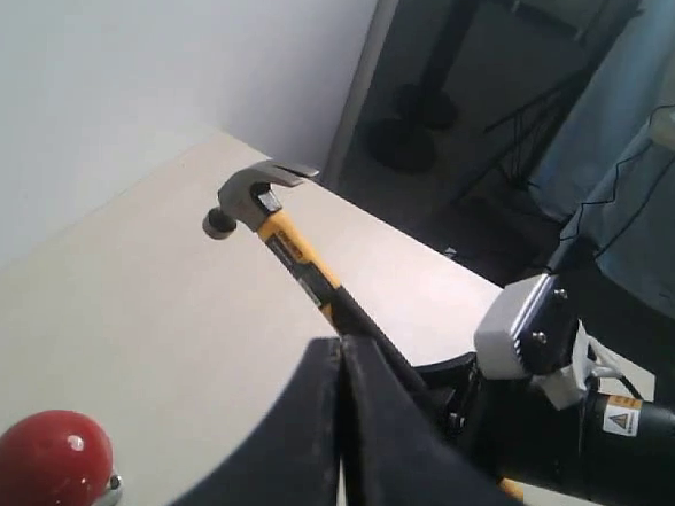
1. Locate the red button with one point.
(x=44, y=471)
2. Find a hammer and give the pixel.
(x=287, y=236)
3. For this photo, is the point at (x=249, y=373) or the point at (x=300, y=13) closer to the camera?
It looks like the point at (x=249, y=373) is nearer.
4. What is the Euclidean distance between the point at (x=485, y=460) and the point at (x=447, y=248)? No need to be exact.
Estimated: 39 in.
